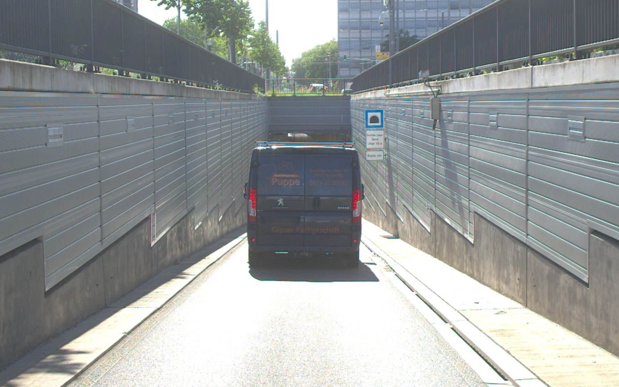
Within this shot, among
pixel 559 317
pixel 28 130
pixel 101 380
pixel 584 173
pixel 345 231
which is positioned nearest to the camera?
pixel 101 380

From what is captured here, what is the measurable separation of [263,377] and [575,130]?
4.21 meters

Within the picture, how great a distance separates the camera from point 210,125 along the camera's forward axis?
89.1 feet

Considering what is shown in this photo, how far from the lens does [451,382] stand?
9422mm

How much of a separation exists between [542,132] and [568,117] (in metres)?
1.28

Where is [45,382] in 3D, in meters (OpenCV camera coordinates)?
(-1.93, 1.38, 9.00)

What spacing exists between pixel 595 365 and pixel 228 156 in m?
23.1

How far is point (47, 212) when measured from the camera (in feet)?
35.1

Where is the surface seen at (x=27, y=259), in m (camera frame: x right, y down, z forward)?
(-2.28, 0.54, 9.94)

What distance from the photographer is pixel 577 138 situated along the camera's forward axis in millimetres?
11792

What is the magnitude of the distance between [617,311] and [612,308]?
0.68ft

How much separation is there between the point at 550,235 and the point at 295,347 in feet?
10.7

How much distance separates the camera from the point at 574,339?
11634 mm

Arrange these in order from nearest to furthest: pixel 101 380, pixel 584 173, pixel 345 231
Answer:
pixel 101 380, pixel 584 173, pixel 345 231

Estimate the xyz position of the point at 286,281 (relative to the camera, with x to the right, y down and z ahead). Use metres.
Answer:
(-0.37, 1.39, 19.51)

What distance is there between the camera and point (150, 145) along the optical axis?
685 inches

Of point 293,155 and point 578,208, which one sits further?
point 293,155

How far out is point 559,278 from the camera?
12700 millimetres

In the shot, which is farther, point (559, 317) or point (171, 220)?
point (171, 220)

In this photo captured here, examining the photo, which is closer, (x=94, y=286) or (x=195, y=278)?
(x=94, y=286)

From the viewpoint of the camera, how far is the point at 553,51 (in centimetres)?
1400

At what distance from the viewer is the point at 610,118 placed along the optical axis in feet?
33.9

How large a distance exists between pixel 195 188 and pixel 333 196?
148 inches
